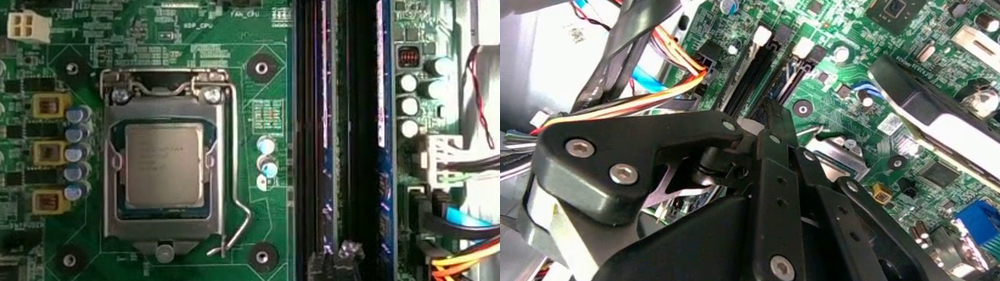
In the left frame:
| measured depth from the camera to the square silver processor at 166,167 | 19cm |
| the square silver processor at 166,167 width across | 3cm |
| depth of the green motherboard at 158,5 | 19cm |
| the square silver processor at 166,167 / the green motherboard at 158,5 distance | 6cm |
